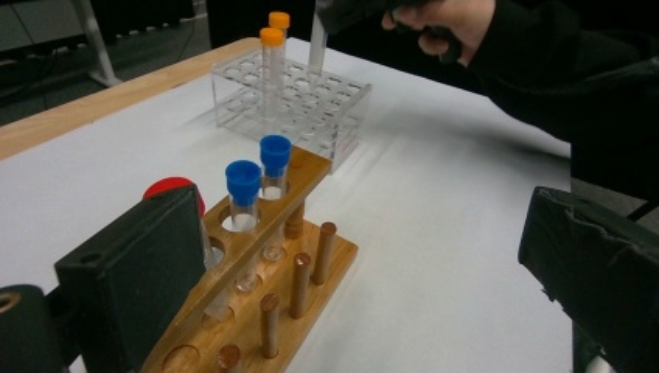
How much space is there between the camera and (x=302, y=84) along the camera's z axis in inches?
14.11

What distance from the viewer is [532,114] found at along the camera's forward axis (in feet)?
1.202

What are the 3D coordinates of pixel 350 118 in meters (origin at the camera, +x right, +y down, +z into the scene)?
(0.021, -0.069, 0.344)

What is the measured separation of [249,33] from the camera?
1.479 metres

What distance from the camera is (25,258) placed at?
0.246 meters

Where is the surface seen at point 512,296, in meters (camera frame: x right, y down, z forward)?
(0.145, 0.086, 0.266)

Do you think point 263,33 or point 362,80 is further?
point 362,80

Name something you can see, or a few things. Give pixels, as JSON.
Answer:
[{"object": "clear rack", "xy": [342, 128]}]

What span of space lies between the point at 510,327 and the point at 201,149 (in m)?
0.328

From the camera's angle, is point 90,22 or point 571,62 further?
point 90,22

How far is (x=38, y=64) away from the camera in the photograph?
1.768 metres

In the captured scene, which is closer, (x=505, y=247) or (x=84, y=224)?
(x=84, y=224)

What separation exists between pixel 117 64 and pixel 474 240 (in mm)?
2181

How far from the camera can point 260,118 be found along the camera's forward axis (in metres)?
0.379

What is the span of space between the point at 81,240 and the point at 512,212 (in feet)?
1.270

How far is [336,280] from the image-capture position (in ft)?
0.799

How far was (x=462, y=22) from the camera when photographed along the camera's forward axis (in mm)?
309

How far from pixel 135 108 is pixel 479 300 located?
428 mm
